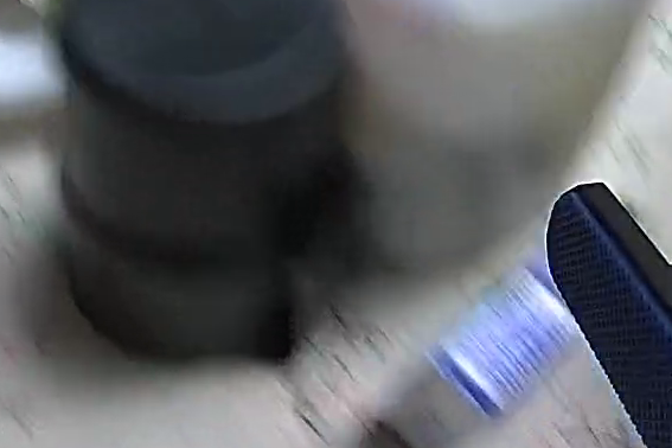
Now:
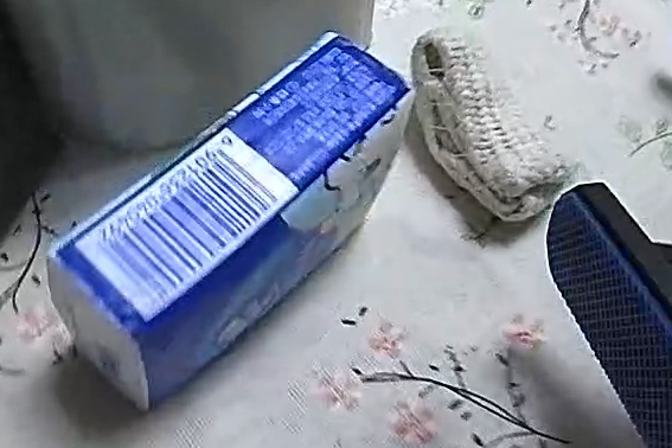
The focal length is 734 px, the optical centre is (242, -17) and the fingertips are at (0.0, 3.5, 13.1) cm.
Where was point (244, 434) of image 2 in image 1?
out of view
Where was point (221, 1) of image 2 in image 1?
[511, 180]
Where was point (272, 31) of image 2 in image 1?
[530, 195]
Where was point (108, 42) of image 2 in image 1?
[429, 206]
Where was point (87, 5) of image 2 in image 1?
[422, 182]
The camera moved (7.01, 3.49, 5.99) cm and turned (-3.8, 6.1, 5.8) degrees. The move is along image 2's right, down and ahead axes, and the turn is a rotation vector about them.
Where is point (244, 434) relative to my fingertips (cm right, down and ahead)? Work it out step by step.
In image 1: out of view, so can't triangulate
Estimated depth ≈ 13.6 cm
Right of the camera ≈ 0.0 cm
Down from the camera ≈ 9.7 cm
Offset = (right, down, depth) − fingertips = (0.0, 9.7, 13.6) − (0.0, 3.5, 13.1) = (0.0, 6.2, 0.5) cm
Between the fingers? no
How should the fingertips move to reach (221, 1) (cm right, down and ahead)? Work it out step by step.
In image 1: (511, 180)
Lens distortion: too large to triangulate
Estimated depth ≈ 15.7 cm
Right of the camera = (x − centre x) × depth ÷ focal length = (221 − 242) × 15.7 ÷ 734 = -0.4 cm
Down from the camera = (y − centre y) × depth ÷ focal length = (1 − (-17)) × 15.7 ÷ 734 = 0.4 cm
Offset = (right, down, depth) − fingertips = (-0.4, 0.4, 15.7) − (0.0, 3.5, 13.1) = (-0.4, -3.1, 2.6) cm
Between the fingers? no
